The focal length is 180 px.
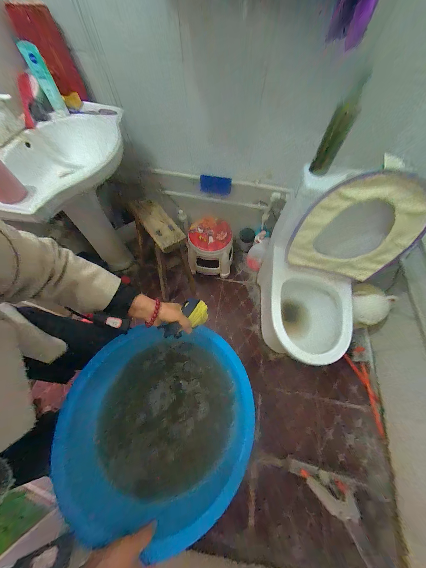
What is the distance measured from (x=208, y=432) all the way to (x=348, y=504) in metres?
0.716

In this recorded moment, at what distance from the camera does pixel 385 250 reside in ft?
2.119

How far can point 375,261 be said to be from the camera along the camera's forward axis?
0.687 m

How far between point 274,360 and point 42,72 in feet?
5.171

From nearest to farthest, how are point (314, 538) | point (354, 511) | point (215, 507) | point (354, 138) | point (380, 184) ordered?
point (215, 507), point (380, 184), point (354, 138), point (354, 511), point (314, 538)

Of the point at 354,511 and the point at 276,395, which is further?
the point at 276,395

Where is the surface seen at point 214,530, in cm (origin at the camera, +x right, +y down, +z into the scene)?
(0.5, 110.1, 82.2)

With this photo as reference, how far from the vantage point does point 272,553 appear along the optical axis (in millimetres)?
752

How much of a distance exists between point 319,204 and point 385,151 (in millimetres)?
296

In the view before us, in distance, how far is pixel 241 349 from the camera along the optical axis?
1161mm

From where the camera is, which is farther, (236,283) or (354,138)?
(236,283)

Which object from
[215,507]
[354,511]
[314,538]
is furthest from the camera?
[314,538]

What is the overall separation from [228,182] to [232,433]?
3.569ft

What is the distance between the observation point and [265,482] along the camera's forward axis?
89.4cm

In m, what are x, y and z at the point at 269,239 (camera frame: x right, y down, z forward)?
(0.344, -0.268, 1.114)

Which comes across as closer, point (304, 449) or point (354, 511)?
point (354, 511)

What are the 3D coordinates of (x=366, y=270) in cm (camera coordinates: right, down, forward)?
(60.9, -5.3, 72.9)

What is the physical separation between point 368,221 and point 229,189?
2.250 ft

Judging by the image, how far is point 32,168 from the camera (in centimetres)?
70.4

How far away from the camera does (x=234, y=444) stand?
0.463 m

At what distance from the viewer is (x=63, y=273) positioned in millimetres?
317

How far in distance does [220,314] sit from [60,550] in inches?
40.02

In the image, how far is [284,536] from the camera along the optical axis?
0.782 m
